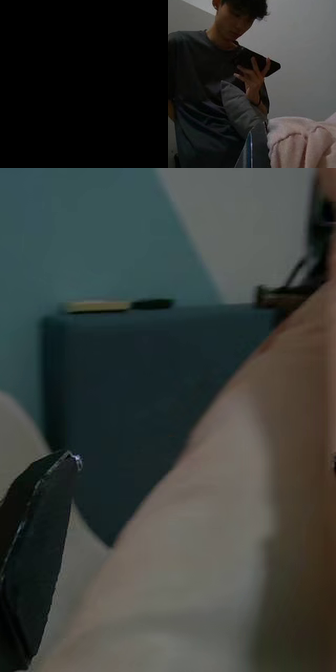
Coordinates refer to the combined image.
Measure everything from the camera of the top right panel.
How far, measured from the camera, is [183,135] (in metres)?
0.933

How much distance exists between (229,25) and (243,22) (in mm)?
54

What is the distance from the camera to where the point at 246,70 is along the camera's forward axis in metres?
0.825

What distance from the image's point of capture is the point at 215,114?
912 millimetres

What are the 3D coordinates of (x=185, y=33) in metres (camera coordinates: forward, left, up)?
(0.948, 0.255, 0.194)

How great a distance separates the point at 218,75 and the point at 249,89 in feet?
0.500

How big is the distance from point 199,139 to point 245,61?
1.133 ft

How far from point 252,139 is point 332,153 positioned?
0.089 feet

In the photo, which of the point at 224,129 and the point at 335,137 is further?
the point at 224,129

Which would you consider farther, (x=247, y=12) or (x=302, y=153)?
(x=247, y=12)

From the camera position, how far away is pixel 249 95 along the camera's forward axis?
2.843 feet

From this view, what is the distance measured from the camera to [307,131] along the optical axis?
8.9 centimetres

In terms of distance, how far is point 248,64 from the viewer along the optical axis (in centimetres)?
82.4

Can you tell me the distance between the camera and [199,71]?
3.029 feet

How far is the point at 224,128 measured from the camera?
0.908m

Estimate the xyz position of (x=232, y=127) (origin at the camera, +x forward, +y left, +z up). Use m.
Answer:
(0.909, 0.074, -0.162)

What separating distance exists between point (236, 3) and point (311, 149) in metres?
0.841

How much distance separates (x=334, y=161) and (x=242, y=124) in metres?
0.791

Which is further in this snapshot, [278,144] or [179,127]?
[179,127]

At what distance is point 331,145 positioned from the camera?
8.5 cm

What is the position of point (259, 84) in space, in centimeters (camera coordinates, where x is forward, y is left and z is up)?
(83.7, -2.3, -0.3)
